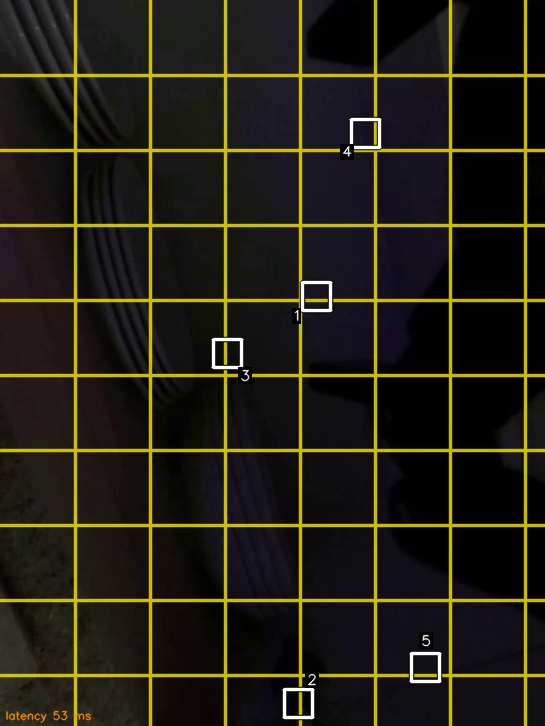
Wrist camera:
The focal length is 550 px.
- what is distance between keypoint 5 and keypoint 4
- 507 mm
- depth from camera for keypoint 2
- 490 mm
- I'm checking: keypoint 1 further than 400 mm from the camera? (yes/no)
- yes
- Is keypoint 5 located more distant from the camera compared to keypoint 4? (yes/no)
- no
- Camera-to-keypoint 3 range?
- 626 mm
